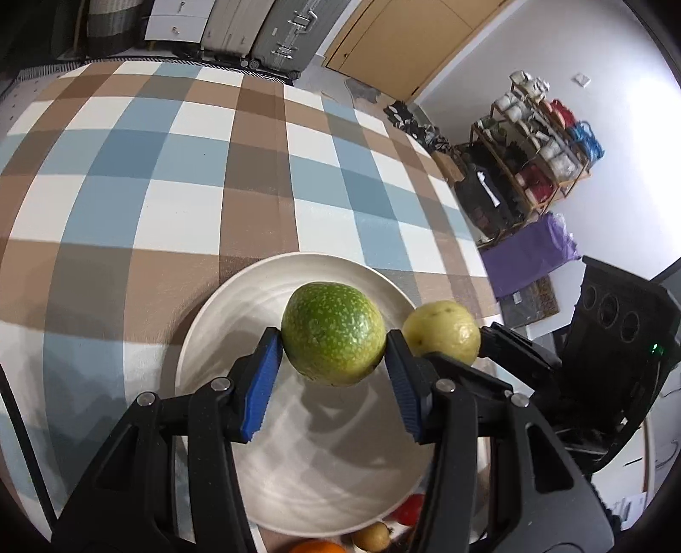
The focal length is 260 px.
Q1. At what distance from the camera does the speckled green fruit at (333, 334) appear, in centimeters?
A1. About 10.4cm

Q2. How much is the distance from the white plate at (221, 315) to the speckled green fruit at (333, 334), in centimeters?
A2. About 7.5cm

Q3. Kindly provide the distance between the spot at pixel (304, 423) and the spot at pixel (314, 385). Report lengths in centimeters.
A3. About 2.8cm

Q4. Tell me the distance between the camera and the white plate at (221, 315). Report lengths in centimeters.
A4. About 14.2cm

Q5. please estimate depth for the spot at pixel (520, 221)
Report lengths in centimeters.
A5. About 120.6cm

